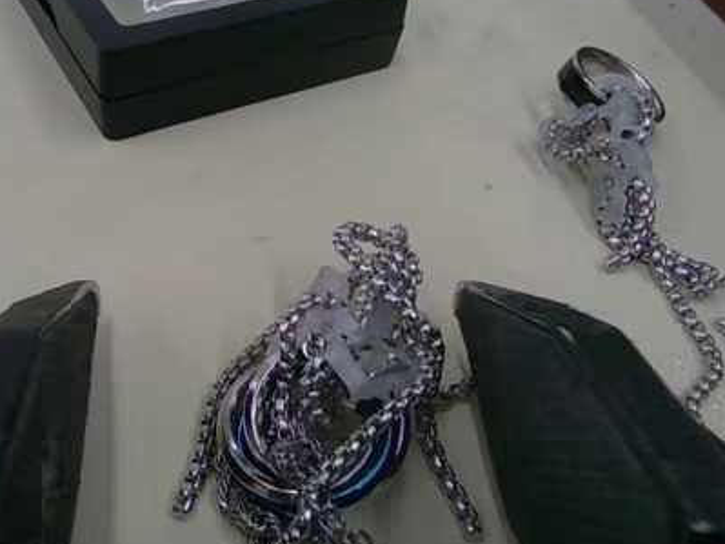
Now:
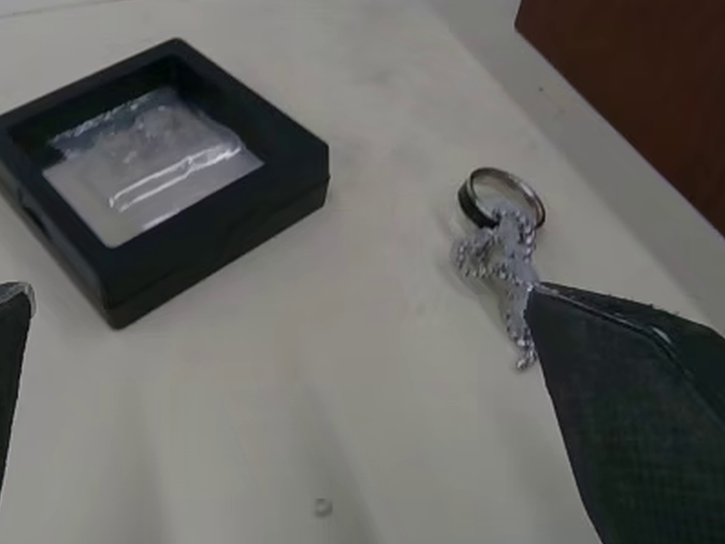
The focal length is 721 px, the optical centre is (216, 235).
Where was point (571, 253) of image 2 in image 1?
[690, 164]
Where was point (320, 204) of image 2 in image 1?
[384, 64]
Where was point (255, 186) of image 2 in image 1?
[312, 4]
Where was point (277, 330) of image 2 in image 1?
[305, 173]
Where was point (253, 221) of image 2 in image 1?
[302, 49]
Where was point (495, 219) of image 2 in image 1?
[604, 96]
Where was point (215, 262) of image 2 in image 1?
[246, 90]
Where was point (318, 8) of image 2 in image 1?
out of view
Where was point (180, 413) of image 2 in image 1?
[164, 234]
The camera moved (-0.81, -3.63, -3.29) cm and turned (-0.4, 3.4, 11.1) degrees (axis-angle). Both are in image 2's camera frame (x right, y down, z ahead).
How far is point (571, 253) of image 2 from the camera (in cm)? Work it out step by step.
Same point in image 1: (690, 164)
Lens distortion: small
Corrected for the turn = (690, 164) rotated by (0.4, -3.4, -11.1) degrees = (610, 79)
Shift in y = 79 − 253 = -174 px
Pixels from centre = 79 − 235 = -156 px
Depth = (focal length × move down − pixels from centre × move ahead) ÷ shift = (721 × (-3.63) − (-156) × (-3.29)) ÷ (-174) = (-2617.23 − 513.24) ÷ (-174) = -3130.47 ÷ (-174) = 18.0 cm
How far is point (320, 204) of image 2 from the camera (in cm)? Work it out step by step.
Same point in image 1: (384, 64)
Lens distortion: small
Corrected for the turn = (384, 64) rotated by (0.4, -3.4, -11.1) degrees = (304, 36)
Shift in y = 36 − 204 = -168 px
Pixels from centre = 36 − 235 = -199 px
Depth = (focal length × move down − pixels from centre × move ahead) ÷ shift = (721 × (-3.63) − (-199) × (-3.29)) ÷ (-168) = (-2617.23 − 654.71) ÷ (-168) = -3271.94 ÷ (-168) = 19.5 cm
